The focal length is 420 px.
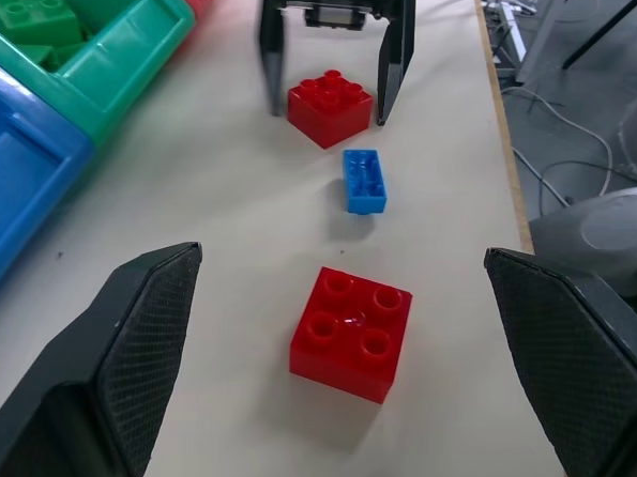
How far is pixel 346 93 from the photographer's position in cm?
20.7

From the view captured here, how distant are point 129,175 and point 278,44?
0.10m

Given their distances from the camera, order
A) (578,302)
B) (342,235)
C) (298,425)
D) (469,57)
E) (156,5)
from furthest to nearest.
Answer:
(469,57), (156,5), (342,235), (298,425), (578,302)

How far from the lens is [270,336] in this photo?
14.5 centimetres

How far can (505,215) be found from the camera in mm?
183

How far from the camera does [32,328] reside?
0.14 m

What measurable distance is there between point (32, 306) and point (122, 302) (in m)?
0.11

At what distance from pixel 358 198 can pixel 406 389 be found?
0.08 meters

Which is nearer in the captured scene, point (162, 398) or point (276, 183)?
point (162, 398)

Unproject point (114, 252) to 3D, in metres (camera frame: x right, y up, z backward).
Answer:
(-0.081, -0.006, -0.165)

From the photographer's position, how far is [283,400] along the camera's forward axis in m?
0.13

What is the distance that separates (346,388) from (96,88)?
0.16 metres

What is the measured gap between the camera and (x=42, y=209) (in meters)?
0.14

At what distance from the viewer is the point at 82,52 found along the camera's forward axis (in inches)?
6.95

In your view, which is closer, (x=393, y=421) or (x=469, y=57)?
(x=393, y=421)

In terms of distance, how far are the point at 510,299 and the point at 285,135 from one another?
154 mm

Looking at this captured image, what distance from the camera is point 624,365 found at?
0.06m

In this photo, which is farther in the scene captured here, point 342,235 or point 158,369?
point 342,235

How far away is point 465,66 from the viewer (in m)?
0.26

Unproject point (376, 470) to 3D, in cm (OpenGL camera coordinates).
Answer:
(1.6, -6.6, -12.0)

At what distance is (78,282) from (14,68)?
0.08m

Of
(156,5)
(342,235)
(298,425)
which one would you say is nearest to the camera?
(298,425)

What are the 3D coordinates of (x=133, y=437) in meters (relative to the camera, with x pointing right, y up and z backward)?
(-0.029, -0.031, -0.065)
